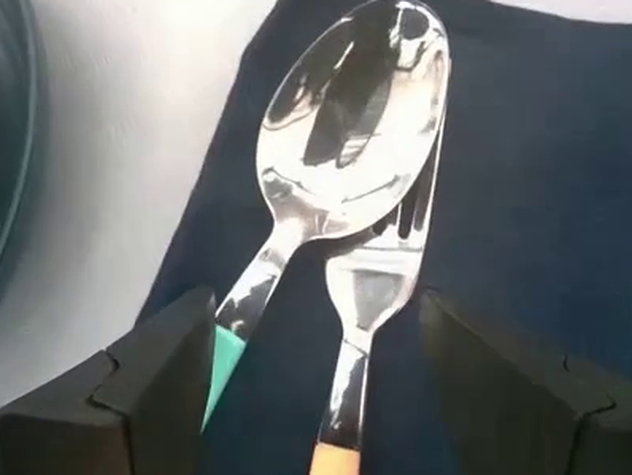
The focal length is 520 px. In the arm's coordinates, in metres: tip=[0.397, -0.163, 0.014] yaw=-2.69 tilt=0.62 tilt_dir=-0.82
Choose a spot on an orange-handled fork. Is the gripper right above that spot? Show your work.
Orange-handled fork: pixel (369, 301)
Where the gripper would land: (326, 308)
Gap right in the image ≈ 0.011 m
Gap up in the image ≈ 0.001 m
Image right, in the arm's axes = (cos(yaw), sin(yaw)) = (cos(-2.69), sin(-2.69)) = (-0.900, -0.436)
Image up, in the arm's axes = (-sin(yaw), cos(yaw)) = (0.436, -0.900)
Move = gap right × image right + gap up × image up = 0.011 × (-0.900, -0.436) + 0.001 × (0.436, -0.900) = (-0.009, -0.006) m
Target = tip + move = (0.397, -0.163) + (-0.009, -0.006) = (0.388, -0.169) m
Length of the move = √((-0.009)² + (-0.006)²) = 0.011 m
Lined up (within 0.02 m)? 0.011 < 0.02, so yes
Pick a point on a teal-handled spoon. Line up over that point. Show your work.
Teal-handled spoon: pixel (353, 78)
Where the gripper would land: (326, 308)
Gap right in the image ≈ 0.009 m
Gap up in the image ≈ 0.059 m
Image right, in the arm's axes = (cos(yaw), sin(yaw)) = (cos(-2.69), sin(-2.69)) = (-0.900, -0.436)
Image up, in the arm's axes = (-sin(yaw), cos(yaw)) = (0.436, -0.900)
Move = gap right × image right + gap up × image up = 0.009 × (-0.900, -0.436) + 0.059 × (0.436, -0.900) = (0.018, -0.057) m
Target = tip + move = (0.397, -0.163) + (0.018, -0.057) = (0.415, -0.220) m
Length of the move = √(0.018² + (-0.057)²) = 0.060 m
Lined up before moving (within 0.02 m)? 0.060 ≥ 0.02, so no
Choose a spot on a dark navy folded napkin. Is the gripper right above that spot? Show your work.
Dark navy folded napkin: pixel (583, 197)
Where the gripper would land: (326, 308)
Gap right in the image ≈ 0.062 m
Gap up in the image ≈ 0.025 m
Image right, in the arm's axes = (cos(yaw), sin(yaw)) = (cos(-2.69), sin(-2.69)) = (-0.900, -0.436)
Image up, in the arm's axes = (-sin(yaw), cos(yaw)) = (0.436, -0.900)
Move = gap right × image right + gap up × image up = 0.062 × (-0.900, -0.436) + 0.025 × (0.436, -0.900) = (-0.045, -0.050) m
Target = tip + move = (0.397, -0.163) + (-0.045, -0.050) = (0.352, -0.213) m
Length of the move = √((-0.045)² + (-0.050)²) = 0.067 m
Lined up (within 0.02 m)? 0.067 ≥ 0.02, so no
